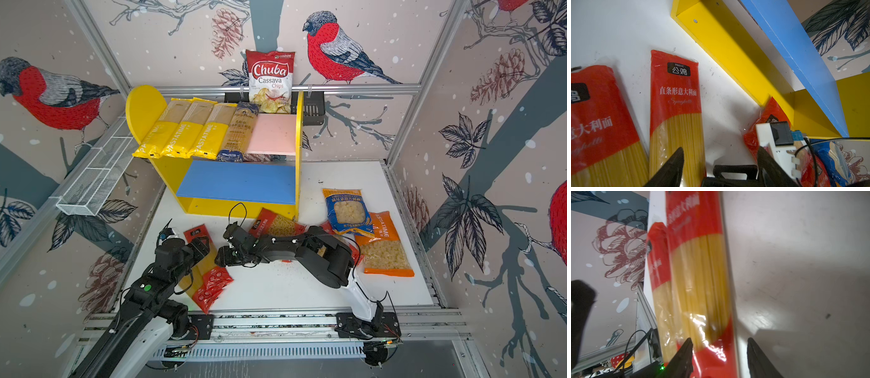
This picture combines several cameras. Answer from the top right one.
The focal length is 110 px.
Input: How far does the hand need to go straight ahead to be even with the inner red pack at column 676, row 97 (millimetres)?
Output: 88 millimetres or so.
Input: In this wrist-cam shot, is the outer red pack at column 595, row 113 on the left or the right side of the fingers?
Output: Left for the outer red pack at column 595, row 113.
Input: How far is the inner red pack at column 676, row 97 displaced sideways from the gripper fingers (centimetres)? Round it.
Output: Estimate: 7 centimetres left.
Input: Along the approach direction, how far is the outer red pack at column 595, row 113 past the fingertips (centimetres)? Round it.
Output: I'd say 4 centimetres.
